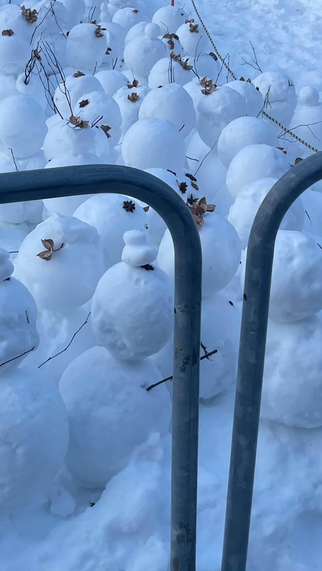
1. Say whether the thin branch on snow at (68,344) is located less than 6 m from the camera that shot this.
yep
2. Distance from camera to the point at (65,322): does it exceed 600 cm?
nope
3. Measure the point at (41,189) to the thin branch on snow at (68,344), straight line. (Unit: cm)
It's about 97.0 cm.
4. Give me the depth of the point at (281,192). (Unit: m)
Roughly 1.483 m from the viewpoint.
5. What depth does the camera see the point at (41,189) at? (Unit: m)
Roughly 1.411 m.
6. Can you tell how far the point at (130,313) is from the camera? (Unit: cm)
I'd estimate 203.5 cm.
